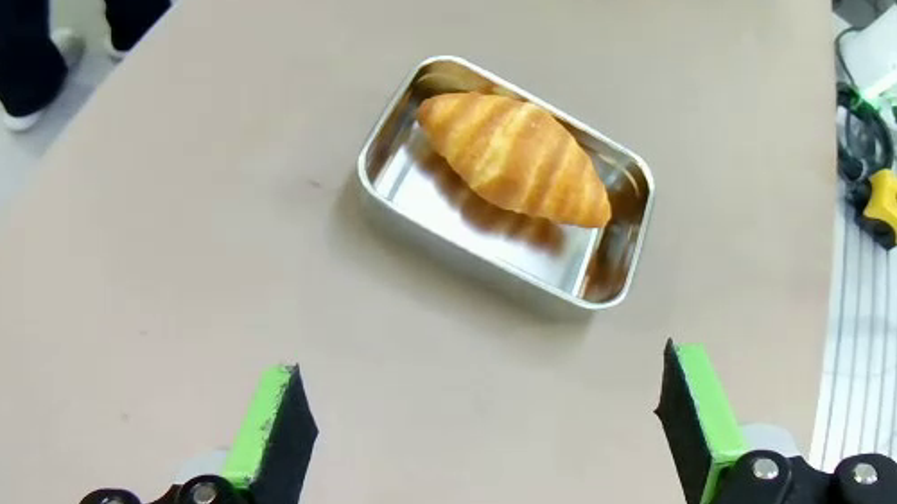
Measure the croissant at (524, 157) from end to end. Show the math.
Physical size ≈ 12.1 cm
Endpoints: (424, 130), (597, 178)
Size in pixels = √((597 − 424)² + (178 − 130)²) = 180 px
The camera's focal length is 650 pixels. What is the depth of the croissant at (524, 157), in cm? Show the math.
Depth = focal length × physical size / size in pixels = 650 × 12.1 / 180 = 43.7 cm
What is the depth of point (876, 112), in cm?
87.0
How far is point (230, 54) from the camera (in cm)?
44.9
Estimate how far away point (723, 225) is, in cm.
51.6
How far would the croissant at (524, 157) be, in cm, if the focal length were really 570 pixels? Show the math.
Depth = focal length × physical size / size in pixels = 570 × 12.1 / 180 = 38.3 cm
